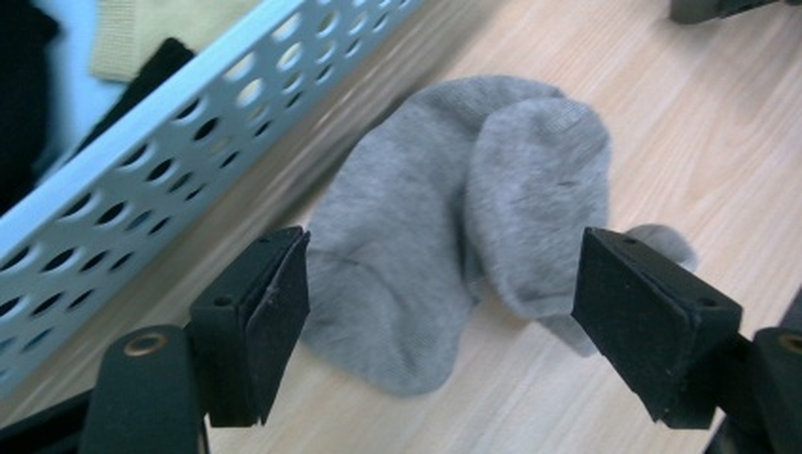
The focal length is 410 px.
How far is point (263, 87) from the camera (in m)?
0.113
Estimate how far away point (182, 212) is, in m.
0.134
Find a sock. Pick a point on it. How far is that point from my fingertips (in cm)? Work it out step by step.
Where the fingertips would meet: pixel (436, 254), depth: about 11.4 cm
Sock: pixel (390, 260), depth: about 14.9 cm
Forward = object depth - fingertip depth = 14.9 - 11.4 = 3.5 cm
Right of the fingertips: about -1.3 cm
Down from the fingertips: about 0.4 cm
Total distance = sqrt(forward^2 + right^2 + down^2) = sqrt(3.5^2 + (-1.3)^2 + 0.4^2) = 3.8 cm
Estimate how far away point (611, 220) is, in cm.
18.6
